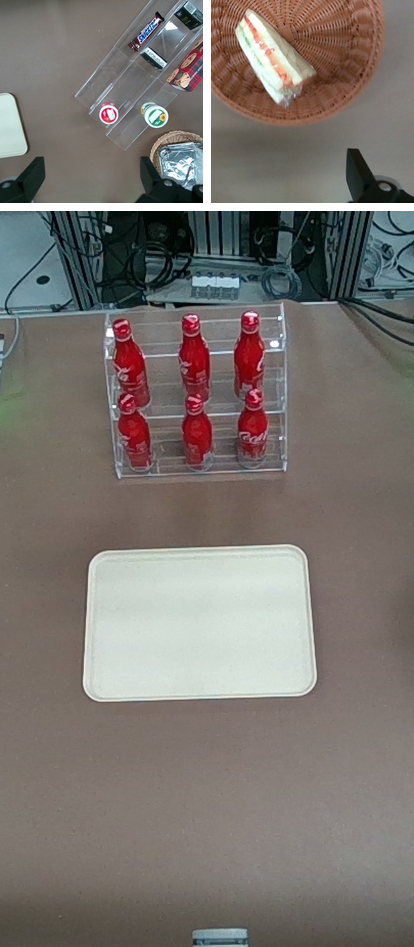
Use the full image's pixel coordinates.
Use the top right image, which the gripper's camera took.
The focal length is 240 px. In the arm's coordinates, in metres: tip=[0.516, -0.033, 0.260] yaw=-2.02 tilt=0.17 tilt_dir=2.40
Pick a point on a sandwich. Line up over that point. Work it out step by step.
Sandwich: at (274, 58)
Where the gripper would land: (291, 82)
Gap right in the image ≈ -0.024 m
Gap up in the image ≈ 0.025 m
Image right, in the arm's axes = (cos(yaw), sin(yaw)) = (cos(-2.02), sin(-2.02)) = (-0.434, -0.901)
Image up, in the arm's axes = (-sin(yaw), cos(yaw)) = (0.901, -0.434)
Move = gap right × image right + gap up × image up = -0.024 × (-0.434, -0.901) + 0.025 × (0.901, -0.434) = (0.033, 0.011) m
Goal = tip + move = (0.516, -0.033) + (0.033, 0.011) = (0.549, -0.022) m
Length of the move = √(0.033² + 0.011²) = 0.035 m
Already lined up (within 0.02 m)? 0.035 ≥ 0.02, so no
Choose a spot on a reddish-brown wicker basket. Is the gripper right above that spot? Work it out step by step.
Reddish-brown wicker basket: at (344, 7)
Where the gripper would land: (291, 82)
Gap right in the image ≈ 0.077 m
Gap up in the image ≈ 0.086 m
Image right, in the arm's axes = (cos(yaw), sin(yaw)) = (cos(-2.02), sin(-2.02)) = (-0.434, -0.901)
Image up, in the arm's axes = (-sin(yaw), cos(yaw)) = (0.901, -0.434)
Move = gap right × image right + gap up × image up = 0.077 × (-0.434, -0.901) + 0.086 × (0.901, -0.434) = (0.044, -0.107) m
Goal = tip + move = (0.516, -0.033) + (0.044, -0.107) = (0.560, -0.140) m
Length of the move = √(0.044² + (-0.107)²) = 0.116 m
Lined up (within 0.02 m)? 0.116 ≥ 0.02, so no
